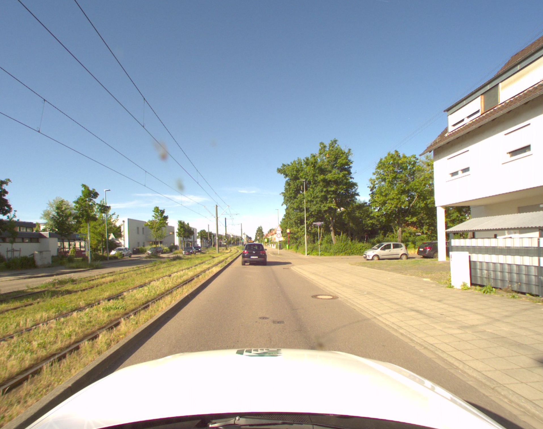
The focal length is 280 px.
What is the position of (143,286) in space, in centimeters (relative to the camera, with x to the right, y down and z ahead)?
(-484, 265, 989)

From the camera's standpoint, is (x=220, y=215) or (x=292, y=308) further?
(x=220, y=215)

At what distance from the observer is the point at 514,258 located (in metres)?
6.63

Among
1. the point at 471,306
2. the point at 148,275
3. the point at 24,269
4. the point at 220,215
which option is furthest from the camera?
the point at 220,215

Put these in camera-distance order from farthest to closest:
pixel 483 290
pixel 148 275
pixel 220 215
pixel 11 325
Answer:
1. pixel 220 215
2. pixel 148 275
3. pixel 483 290
4. pixel 11 325

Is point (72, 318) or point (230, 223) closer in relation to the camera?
point (72, 318)

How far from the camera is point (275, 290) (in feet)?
29.7

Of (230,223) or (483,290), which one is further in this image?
(230,223)

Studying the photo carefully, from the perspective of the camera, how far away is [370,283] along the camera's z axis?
9.63 m

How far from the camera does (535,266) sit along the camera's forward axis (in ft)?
20.3

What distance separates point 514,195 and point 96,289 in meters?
19.6

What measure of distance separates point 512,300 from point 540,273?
74cm

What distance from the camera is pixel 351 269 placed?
1399 cm

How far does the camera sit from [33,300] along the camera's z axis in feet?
25.1

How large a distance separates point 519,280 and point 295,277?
311 inches

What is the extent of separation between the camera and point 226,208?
40783 mm

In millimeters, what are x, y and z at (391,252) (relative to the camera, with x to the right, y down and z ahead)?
(9898, 3192, 23525)

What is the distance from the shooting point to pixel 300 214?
33760 millimetres

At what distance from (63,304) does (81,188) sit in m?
19.7

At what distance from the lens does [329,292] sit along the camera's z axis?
8.67 metres

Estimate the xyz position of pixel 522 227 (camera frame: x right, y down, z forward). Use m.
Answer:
(5.53, 0.32, 6.48)

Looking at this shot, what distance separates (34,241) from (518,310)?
47009 millimetres

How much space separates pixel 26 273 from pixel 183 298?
60.4 feet
